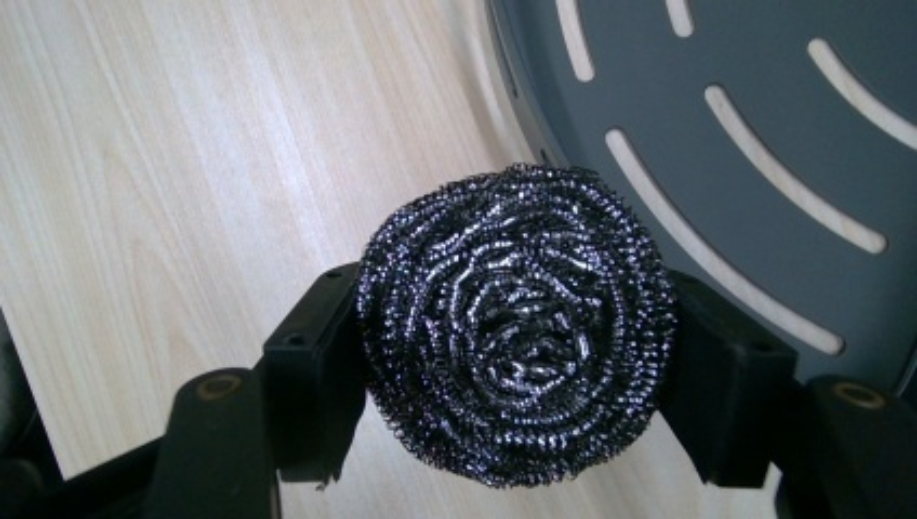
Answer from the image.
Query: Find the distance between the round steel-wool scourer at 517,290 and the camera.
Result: Approximately 6.3 cm.
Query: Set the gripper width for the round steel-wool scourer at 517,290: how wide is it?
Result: Approximately 4.5 cm.
